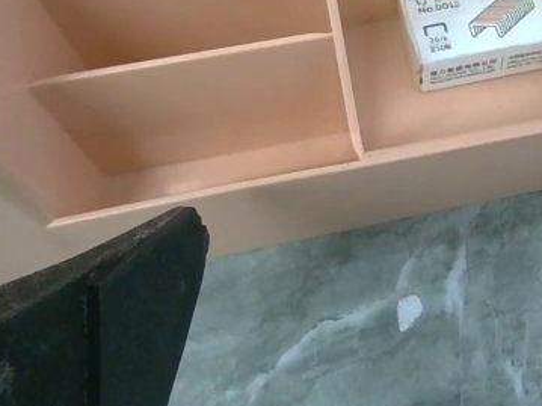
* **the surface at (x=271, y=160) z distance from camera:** 21.8 cm
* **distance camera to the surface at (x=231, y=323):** 20.7 cm
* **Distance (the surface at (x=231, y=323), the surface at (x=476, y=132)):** 9.3 cm
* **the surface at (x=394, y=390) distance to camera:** 18.9 cm
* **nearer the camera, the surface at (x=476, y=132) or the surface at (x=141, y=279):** The surface at (x=141, y=279)
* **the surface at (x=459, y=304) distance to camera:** 19.6 cm
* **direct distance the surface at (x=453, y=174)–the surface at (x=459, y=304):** 4.1 cm
